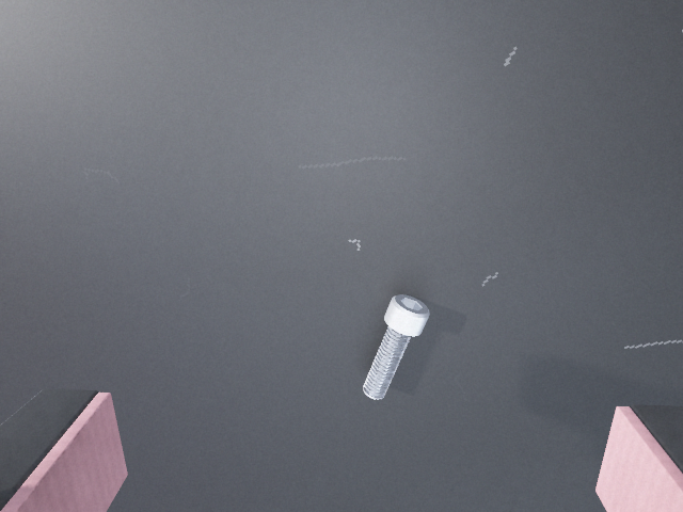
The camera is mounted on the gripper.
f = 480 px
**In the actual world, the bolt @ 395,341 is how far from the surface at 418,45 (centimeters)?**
about 8.4 centimeters

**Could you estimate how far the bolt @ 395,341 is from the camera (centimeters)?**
about 14.7 centimeters

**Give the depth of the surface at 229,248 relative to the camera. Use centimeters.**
about 14.8 centimeters

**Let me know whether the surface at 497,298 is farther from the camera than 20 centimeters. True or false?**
false

